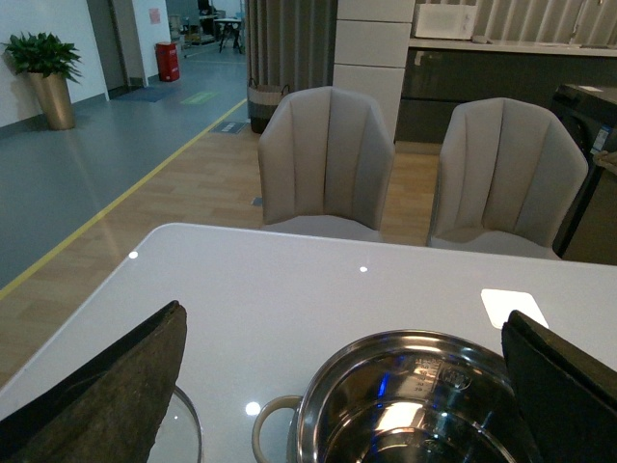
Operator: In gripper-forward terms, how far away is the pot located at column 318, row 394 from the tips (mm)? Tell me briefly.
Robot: Close to 148mm.
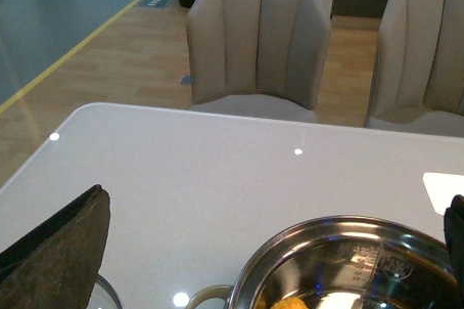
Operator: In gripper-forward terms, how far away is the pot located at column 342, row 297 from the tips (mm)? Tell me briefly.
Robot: Close to 176mm.
